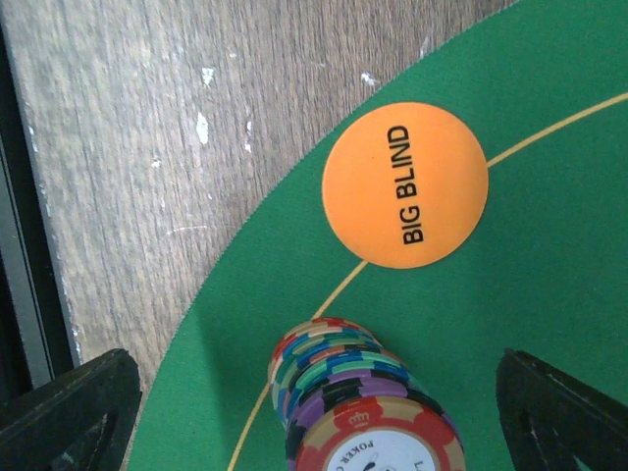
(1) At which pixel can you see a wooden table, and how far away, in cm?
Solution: (x=128, y=147), 11.6 centimetres
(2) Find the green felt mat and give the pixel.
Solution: (x=549, y=118)
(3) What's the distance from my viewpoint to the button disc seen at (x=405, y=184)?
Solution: It's about 11.1 centimetres away.
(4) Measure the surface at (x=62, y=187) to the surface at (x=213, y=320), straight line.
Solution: ~6.3 centimetres
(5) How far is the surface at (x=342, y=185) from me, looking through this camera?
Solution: Around 11.2 centimetres.
